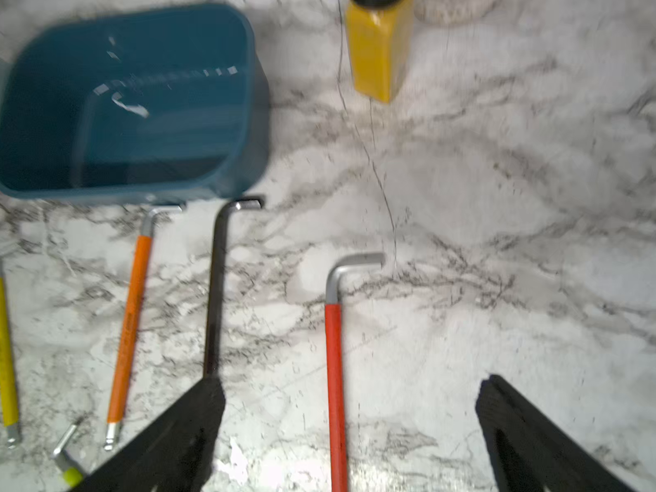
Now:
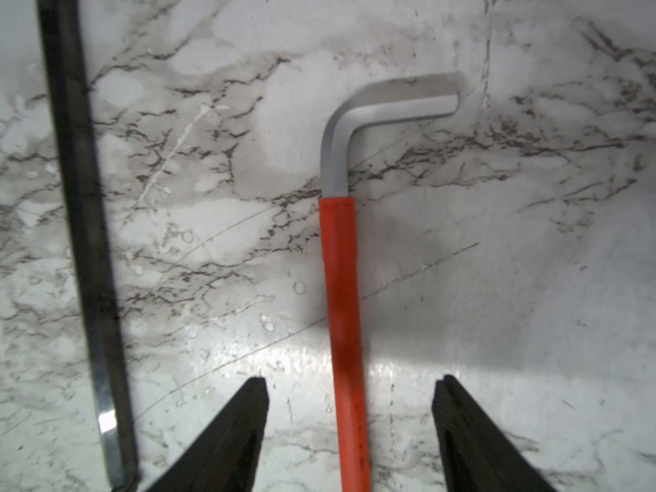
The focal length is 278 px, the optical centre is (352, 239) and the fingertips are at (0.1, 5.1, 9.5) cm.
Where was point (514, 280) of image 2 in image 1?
[415, 345]
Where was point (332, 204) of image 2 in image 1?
[330, 306]
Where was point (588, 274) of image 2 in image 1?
[448, 342]
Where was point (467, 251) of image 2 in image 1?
[392, 330]
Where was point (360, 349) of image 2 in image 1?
[342, 381]
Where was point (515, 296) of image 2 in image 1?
[416, 353]
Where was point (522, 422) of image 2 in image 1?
[427, 426]
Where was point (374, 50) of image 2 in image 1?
[349, 242]
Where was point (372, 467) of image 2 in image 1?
[348, 458]
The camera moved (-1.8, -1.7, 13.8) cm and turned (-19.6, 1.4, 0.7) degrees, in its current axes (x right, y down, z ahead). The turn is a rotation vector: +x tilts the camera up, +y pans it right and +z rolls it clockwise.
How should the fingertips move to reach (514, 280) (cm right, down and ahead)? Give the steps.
In image 1: (415, 345)
Lens distortion: small
With the camera's turn undone = (415, 345) rotated by (19.6, -1.4, -0.7) degrees = (405, 244)
Shift in x = 405 - 514 = -109 px
Pixels from centre = 405 - 352 = 53 px
Depth = (focal length * move right - pixels from centre * move ahead) / shift = (278 * (-1.8) - 53 * 13.8) / (-109) = (-500.4 - 731.4) / (-109) = -1231.8 / (-109) = 11.3 cm
Right of the camera ~ 6.6 cm
Down from the camera ~ 1.5 cm
Offset = (right, down, depth) - fingertips = (6.6, 1.5, 11.3) - (0.1, 5.1, 9.5) = (6.5, -3.6, 1.8) cm
Between the fingers? no
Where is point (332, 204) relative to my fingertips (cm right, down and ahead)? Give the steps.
In image 1: (330, 306)
Lens distortion: small
With the camera's turn undone = (330, 306) rotated by (19.6, -1.4, -0.7) degrees = (324, 210)
Shift in x = 324 - 332 = -8 px, too small to triangulate
Depth by eye ~ 10.3 cm
Right of the camera = (x - centre x) * depth / focal length = (332 - 352) * 10.3 / 278 = -0.7 cm
Down from the camera = (y - centre y) * depth / focal length = (204 - 239) * 10.3 / 278 = -1.3 cm
Offset = (right, down, depth) - fingertips = (-0.7, -1.3, 10.3) - (0.1, 5.1, 9.5) = (-0.8, -6.4, 0.8) cm
Between the fingers? no
